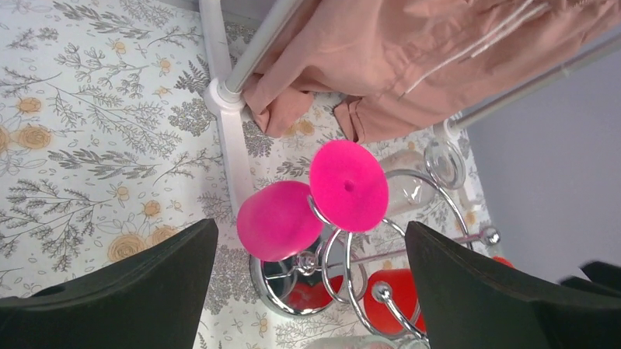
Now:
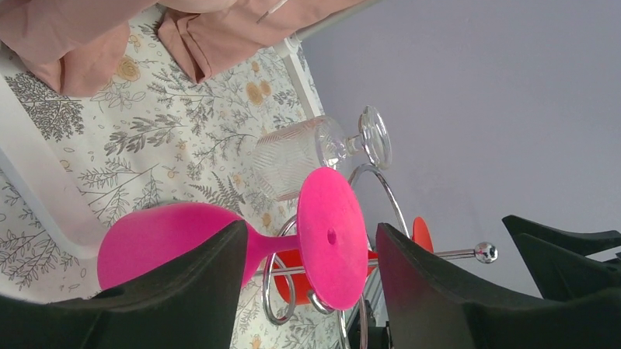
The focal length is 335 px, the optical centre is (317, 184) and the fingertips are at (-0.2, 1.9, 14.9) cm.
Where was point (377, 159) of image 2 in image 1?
[440, 177]
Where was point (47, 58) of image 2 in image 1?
[258, 108]
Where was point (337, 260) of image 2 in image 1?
[352, 201]
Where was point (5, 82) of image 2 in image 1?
[242, 123]
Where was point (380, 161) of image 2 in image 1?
[445, 180]
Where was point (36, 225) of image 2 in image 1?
[227, 196]
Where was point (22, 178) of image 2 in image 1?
[229, 167]
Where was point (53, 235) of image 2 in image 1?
[232, 204]
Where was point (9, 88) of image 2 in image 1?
[242, 126]
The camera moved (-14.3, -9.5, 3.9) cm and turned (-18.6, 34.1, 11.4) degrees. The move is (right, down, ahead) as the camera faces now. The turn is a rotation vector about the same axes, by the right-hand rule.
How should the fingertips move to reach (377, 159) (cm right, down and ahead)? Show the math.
In image 1: (440, 177)
Lens distortion: small
Without the rotation = (440, 177) rotated by (18.6, -34.1, -11.4) degrees = (219, 58)
Parallax in x = 219 - 377 = -158 px
Pixels from centre = 219 - 317 = -98 px
Depth = (focal length * move right - pixels from centre * move ahead) / parallax = (335 * (-14.3) - (-98) * 3.9) / (-158) = (-4790.5 - (-382.2)) / (-158) = -4408.3 / (-158) = 27.9 cm
Right of the camera = (x - centre x) * depth / focal length = (377 - 317) * 27.9 / 335 = 5.0 cm
Down from the camera = (y - centre y) * depth / focal length = (159 - 184) * 27.9 / 335 = -2.1 cm
Offset = (right, down, depth) - fingertips = (5.0, -2.1, 27.9) - (-0.2, 1.9, 14.9) = (5.2, -4.0, 13.0) cm
Would closing now pinch that exact spot? no
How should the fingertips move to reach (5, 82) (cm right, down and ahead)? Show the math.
In image 1: (242, 123)
Lens distortion: small
Without the rotation = (242, 123) rotated by (18.6, -34.1, -11.4) degrees = (-117, -11)
Parallax in x = -117 - 5 = -122 px
Pixels from centre = -117 - 317 = -434 px
Depth = (focal length * move right - pixels from centre * move ahead) / parallax = (335 * (-14.3) - (-434) * 3.9) / (-122) = (-4790.5 - (-1692.6)) / (-122) = -3097.9 / (-122) = 25.4 cm
Right of the camera ~ -23.9 cm
Down from the camera ~ -7.9 cm
Offset = (right, down, depth) - fingertips = (-23.9, -7.9, 25.4) - (-0.2, 1.9, 14.9) = (-23.7, -9.8, 10.5) cm
Would closing now pinch that exact spot? no
